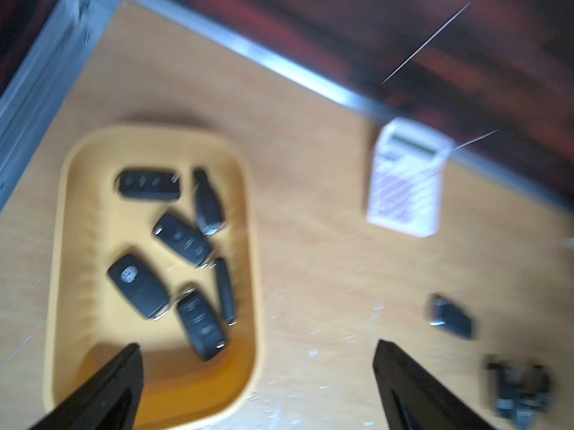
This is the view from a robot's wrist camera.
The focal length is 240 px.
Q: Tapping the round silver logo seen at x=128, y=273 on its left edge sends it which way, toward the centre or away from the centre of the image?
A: Toward the centre
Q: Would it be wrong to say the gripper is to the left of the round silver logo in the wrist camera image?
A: Yes
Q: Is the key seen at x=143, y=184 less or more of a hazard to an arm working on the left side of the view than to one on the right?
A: More
